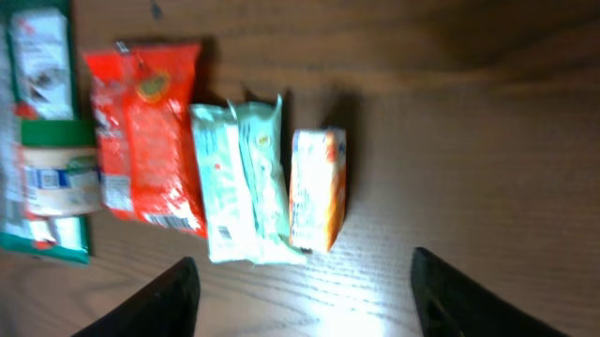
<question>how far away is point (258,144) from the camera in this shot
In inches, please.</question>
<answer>Approximately 8.5 in.</answer>
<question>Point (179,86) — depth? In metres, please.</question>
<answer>0.230 m.</answer>
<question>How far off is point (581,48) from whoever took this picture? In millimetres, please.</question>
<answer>173 mm, roughly.</answer>
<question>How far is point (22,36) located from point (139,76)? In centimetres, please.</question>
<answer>17.2 cm or so.</answer>
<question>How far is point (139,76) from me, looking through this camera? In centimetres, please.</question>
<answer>Roughly 24.8 cm.</answer>
